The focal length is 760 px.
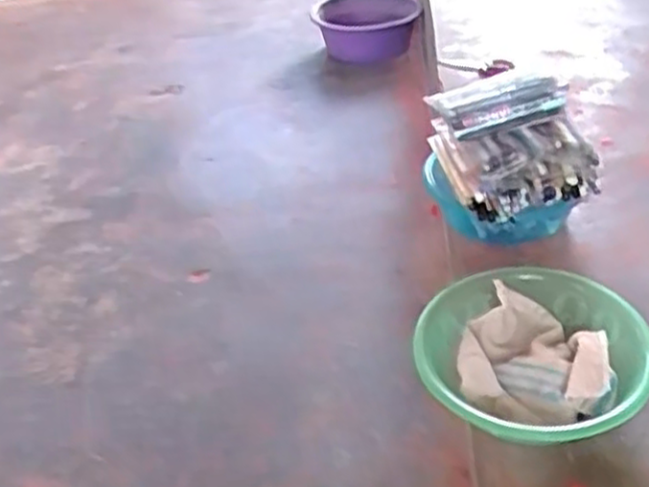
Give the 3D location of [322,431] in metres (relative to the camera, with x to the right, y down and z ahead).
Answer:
(-0.002, 0.254, 1.024)

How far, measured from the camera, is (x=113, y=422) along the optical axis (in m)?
1.086

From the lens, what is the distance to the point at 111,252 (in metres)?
1.485

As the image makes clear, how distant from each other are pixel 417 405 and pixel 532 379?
0.940 feet

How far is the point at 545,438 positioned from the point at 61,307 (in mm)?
937

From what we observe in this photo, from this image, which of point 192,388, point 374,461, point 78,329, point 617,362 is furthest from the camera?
point 78,329

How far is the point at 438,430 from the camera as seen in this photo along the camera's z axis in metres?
0.993

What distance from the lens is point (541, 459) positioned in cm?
75.3

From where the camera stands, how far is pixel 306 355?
1.109 m

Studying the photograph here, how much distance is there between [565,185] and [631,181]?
0.799ft

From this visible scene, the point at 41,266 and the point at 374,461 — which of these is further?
the point at 41,266

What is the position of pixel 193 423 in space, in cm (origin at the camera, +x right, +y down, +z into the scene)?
(-18.0, 24.8, 105.7)

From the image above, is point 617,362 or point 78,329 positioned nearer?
point 617,362

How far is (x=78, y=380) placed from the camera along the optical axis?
1.159 m

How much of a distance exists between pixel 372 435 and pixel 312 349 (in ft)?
0.540

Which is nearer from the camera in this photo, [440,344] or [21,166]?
[440,344]

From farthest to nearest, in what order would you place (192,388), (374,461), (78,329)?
(78,329), (192,388), (374,461)

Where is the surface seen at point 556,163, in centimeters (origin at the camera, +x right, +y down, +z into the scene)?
(27.9, -9.6, 90.0)

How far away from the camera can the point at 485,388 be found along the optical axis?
2.590 feet

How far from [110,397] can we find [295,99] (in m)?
0.965

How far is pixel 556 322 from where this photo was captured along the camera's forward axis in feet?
2.706

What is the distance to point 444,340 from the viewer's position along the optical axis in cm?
82.1

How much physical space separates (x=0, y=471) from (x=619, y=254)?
87.8 centimetres
